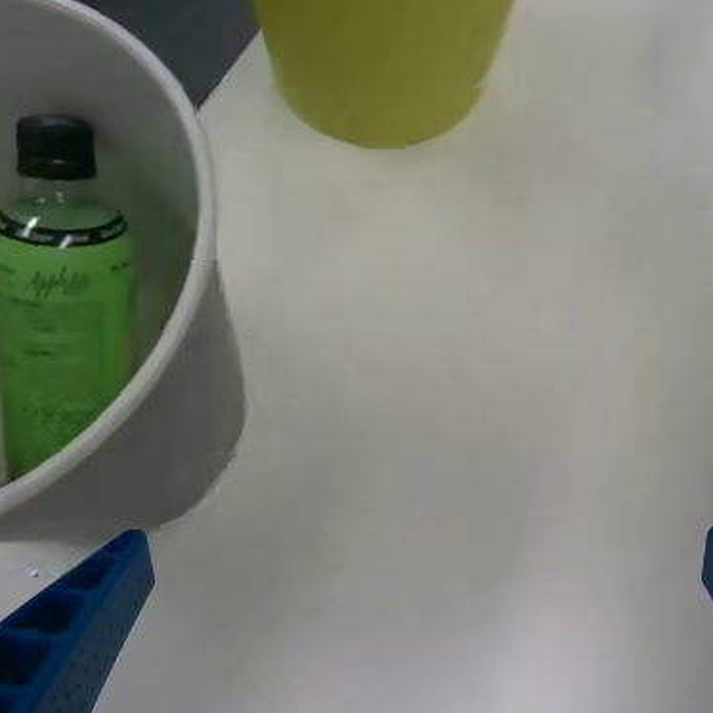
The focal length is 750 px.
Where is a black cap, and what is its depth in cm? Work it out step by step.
Pixel: (43, 148)
Edges: (56, 115), (56, 178)
Size in the image = 178 - 115 = 63 px
Physical size ≈ 2.7 cm
Depth = focal length * physical size / size in the image = 750 * 2.7 / 63 = 32.1 cm
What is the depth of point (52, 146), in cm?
31.6
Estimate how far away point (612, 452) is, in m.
0.47
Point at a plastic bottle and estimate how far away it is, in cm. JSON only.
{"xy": [62, 283], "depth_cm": 32.2}
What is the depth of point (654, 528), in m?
0.45
